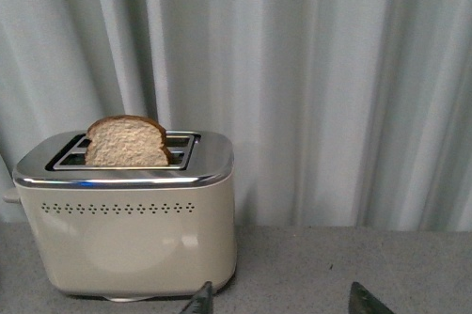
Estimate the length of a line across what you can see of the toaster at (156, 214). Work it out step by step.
Real size ≈ 23.6 cm
Edges: (27, 216), (234, 214)
Apparent size = √((234 - 27)² + (216 - 214)²) = 207 px
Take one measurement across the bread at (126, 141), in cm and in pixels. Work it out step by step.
Real size ≈ 8.7 cm
Edges: (90, 141), (165, 141)
Apparent size = 165 - 90 = 75 px
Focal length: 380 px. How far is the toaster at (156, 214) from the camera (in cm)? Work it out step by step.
Depth = focal length · real size / apparent size = 380 · 23.6 / 207 = 43.3 cm
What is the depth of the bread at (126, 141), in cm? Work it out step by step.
Depth = focal length · real size / apparent size = 380 · 8.7 / 75 = 44.1 cm
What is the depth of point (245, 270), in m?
0.540
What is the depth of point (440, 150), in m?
0.575
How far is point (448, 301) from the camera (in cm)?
48.6
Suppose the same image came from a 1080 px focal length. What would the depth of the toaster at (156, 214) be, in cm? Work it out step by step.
Depth = focal length · real size / apparent size = 1080 · 23.6 / 207 = 123.1 cm
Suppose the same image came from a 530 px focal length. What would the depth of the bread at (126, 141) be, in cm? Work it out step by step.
Depth = focal length · real size / apparent size = 530 · 8.7 / 75 = 61.5 cm
